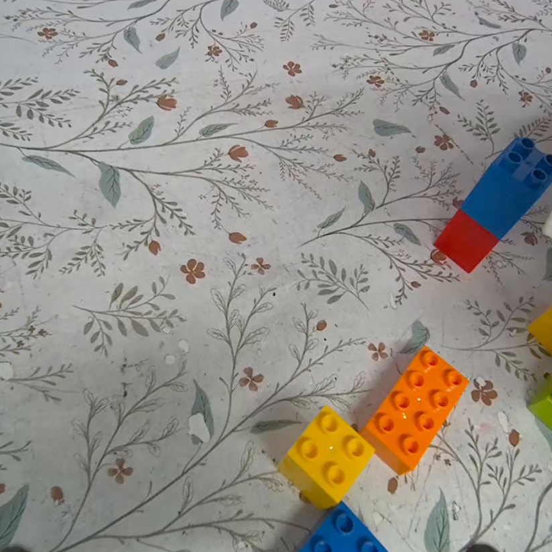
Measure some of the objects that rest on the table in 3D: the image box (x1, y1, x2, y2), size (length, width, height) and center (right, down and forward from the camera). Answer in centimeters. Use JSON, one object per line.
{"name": "red toy brick", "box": [434, 210, 498, 273], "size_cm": [3.1, 1.1, 3.1], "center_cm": [12.5, -1.7, 31.0]}

